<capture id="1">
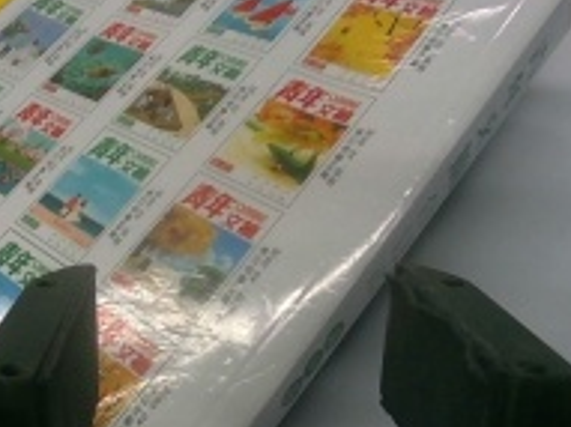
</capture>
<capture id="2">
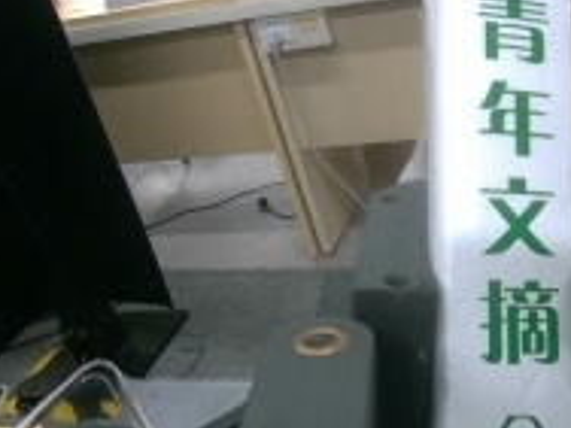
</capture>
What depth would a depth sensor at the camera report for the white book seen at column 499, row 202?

about 8.3 cm

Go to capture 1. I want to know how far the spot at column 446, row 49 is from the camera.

about 18.7 cm

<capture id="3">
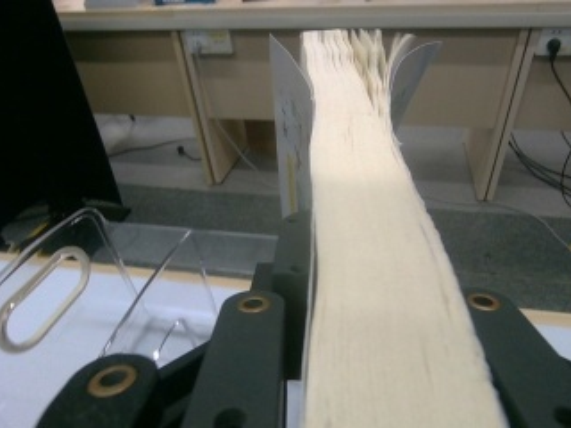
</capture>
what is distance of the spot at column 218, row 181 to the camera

about 183.8 cm

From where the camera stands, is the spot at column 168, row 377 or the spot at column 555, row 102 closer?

the spot at column 168, row 377

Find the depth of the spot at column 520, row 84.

about 125.1 cm

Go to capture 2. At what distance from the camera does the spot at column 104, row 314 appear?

about 168.0 cm

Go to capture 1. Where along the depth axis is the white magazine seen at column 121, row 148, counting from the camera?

about 19.2 cm

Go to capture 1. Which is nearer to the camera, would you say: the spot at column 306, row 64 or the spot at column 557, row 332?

the spot at column 557, row 332

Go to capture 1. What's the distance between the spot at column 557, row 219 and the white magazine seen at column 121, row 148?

about 11.7 cm

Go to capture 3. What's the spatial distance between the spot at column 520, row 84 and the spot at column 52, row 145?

about 160.3 cm

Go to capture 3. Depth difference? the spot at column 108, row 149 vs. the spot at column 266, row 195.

about 48.6 cm

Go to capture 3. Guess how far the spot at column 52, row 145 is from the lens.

about 137.9 cm

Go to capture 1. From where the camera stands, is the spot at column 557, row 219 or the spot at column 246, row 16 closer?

the spot at column 557, row 219

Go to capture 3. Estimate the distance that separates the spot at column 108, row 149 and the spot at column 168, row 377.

about 238.9 cm

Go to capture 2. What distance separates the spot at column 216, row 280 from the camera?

about 190.6 cm

